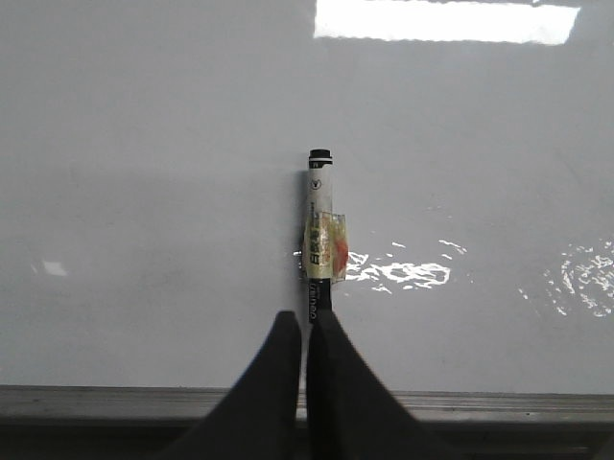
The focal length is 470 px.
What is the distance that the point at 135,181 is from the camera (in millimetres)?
306

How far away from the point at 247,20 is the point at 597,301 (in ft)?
0.995

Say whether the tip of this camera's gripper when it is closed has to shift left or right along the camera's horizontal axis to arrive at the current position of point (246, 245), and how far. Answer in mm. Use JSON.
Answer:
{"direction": "left", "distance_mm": 40}

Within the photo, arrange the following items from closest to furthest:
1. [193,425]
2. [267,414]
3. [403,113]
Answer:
[267,414] → [193,425] → [403,113]

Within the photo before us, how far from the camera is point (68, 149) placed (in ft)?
0.994

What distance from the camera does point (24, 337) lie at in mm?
295

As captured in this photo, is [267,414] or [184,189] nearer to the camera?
[267,414]

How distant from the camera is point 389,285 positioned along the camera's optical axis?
315 mm

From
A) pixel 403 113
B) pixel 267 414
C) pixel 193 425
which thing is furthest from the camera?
pixel 403 113

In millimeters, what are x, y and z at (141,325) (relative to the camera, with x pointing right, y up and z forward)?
(-105, -73, 301)

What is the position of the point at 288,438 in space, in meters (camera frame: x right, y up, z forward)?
(-0.003, -0.032, 0.066)

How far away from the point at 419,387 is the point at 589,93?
233 millimetres

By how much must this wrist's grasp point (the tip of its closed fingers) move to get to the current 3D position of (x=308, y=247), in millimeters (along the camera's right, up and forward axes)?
(1, 10, 175)

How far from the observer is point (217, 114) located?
312 millimetres

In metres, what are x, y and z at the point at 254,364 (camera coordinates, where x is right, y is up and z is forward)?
(-0.010, -0.028, 0.086)

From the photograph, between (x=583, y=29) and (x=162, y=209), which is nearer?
(x=162, y=209)

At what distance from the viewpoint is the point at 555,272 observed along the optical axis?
325 millimetres

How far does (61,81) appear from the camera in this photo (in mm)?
304

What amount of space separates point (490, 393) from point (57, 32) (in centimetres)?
36.8

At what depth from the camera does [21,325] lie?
29.5cm

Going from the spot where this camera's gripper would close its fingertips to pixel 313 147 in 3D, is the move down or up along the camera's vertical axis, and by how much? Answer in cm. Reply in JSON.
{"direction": "up", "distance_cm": 7.6}

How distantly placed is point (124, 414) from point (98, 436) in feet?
0.085

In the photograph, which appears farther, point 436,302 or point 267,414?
point 436,302

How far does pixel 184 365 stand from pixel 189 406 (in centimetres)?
2.5

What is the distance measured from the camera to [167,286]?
30.4 cm

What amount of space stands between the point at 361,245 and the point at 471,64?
14.5 cm

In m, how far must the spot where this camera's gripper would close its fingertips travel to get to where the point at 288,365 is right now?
0.031
